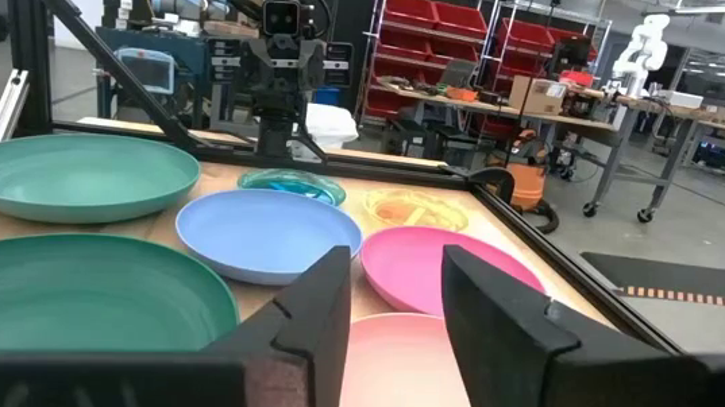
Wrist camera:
my fingertips and the pink plate at pixel (401, 251): how far apart?
Answer: 40.1 cm
